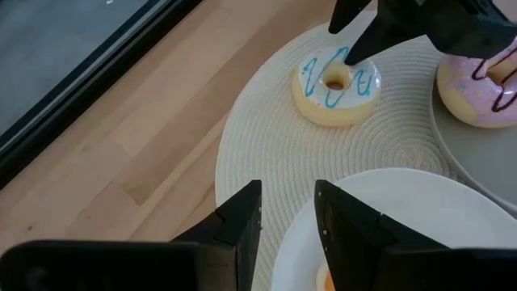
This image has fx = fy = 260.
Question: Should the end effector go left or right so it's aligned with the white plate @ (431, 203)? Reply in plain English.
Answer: Hmm, right.

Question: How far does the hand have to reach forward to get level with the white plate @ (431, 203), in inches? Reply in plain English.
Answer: It's 3.1 inches.

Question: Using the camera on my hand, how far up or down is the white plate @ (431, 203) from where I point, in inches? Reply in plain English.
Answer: The white plate @ (431, 203) is 2.1 inches down.

